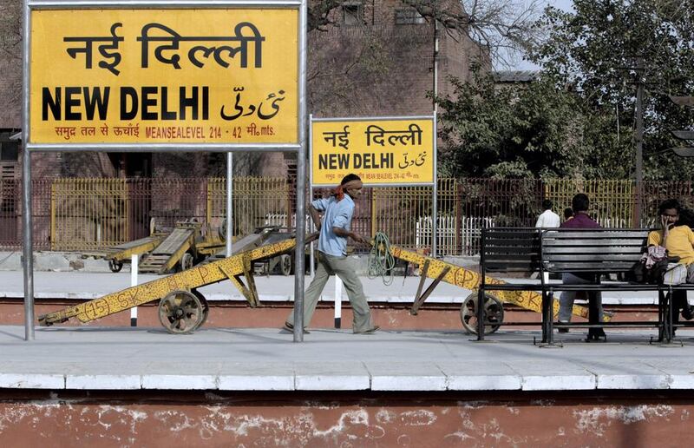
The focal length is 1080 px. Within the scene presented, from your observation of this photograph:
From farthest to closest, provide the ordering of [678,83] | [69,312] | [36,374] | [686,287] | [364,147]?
[678,83] > [364,147] > [69,312] > [686,287] > [36,374]

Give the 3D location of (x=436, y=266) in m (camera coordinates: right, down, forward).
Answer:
(0.99, 0.47, 11.84)

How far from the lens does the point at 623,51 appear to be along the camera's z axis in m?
35.7

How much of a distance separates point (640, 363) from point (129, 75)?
5.16 metres

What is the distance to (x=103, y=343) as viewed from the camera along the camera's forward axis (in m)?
9.82

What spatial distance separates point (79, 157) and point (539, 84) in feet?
50.7

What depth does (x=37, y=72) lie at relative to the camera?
387 inches

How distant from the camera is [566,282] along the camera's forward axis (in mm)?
10758

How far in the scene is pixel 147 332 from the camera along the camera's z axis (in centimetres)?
1139

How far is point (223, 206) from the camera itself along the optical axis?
91.9 feet

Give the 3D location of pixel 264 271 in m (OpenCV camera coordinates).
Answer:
(-1.85, 1.05, 24.00)

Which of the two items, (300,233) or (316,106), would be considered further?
(316,106)

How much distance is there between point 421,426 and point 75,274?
61.5ft

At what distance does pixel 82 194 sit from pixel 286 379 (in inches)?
850

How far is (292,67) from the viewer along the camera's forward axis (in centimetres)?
967

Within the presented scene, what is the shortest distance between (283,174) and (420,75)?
5822mm

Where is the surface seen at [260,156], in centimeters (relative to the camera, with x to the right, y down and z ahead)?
(-296, -231, 3688)

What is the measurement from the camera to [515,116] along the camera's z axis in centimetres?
3203

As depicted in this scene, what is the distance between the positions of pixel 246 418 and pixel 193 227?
1991 cm

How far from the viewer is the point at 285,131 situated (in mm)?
9688

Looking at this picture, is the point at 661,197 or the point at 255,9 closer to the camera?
the point at 255,9

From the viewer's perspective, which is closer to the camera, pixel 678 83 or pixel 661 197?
pixel 661 197

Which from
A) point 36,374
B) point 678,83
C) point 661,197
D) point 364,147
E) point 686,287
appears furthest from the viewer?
point 678,83
